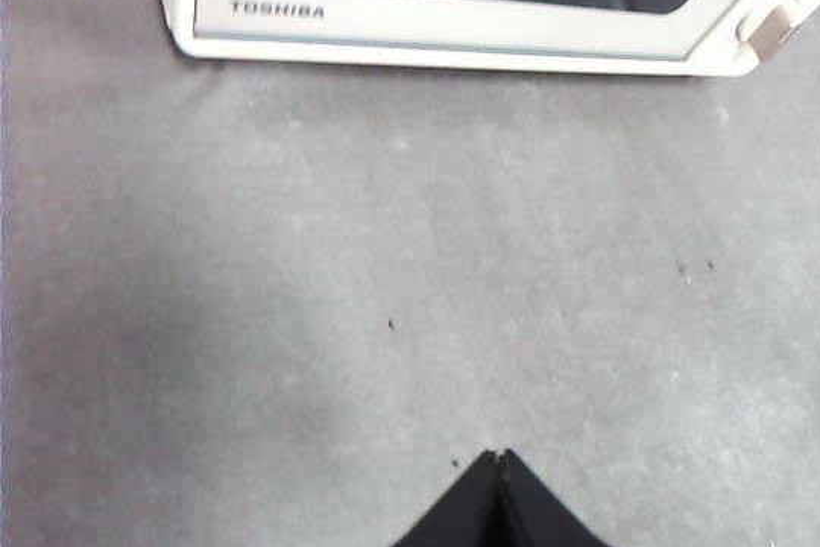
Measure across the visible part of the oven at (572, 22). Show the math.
True size ≈ 34.1 cm
Opposite edges: (166, 22), (801, 22)
Size in pixels = 801 - 166 = 635 px
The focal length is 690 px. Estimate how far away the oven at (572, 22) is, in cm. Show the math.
Depth = focal length * true size / size in pixels = 690 * 34.1 / 635 = 37.1 cm
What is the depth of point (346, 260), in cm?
33.2
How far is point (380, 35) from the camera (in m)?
0.335
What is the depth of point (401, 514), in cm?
29.8
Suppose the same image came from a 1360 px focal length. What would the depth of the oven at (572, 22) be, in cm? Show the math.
Depth = focal length * true size / size in pixels = 1360 * 34.1 / 635 = 73.0 cm
